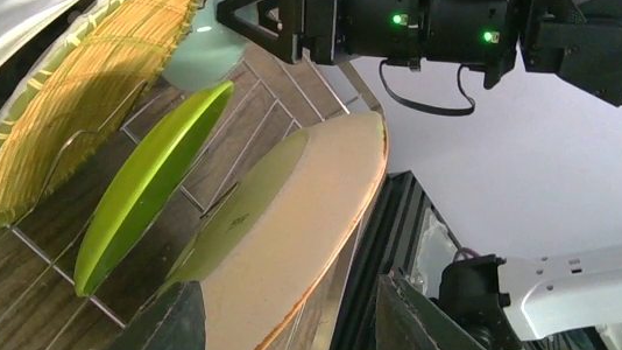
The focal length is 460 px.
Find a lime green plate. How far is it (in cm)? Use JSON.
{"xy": [136, 195], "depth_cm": 20.4}
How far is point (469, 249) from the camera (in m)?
0.80
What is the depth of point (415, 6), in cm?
30.0
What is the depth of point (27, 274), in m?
0.28
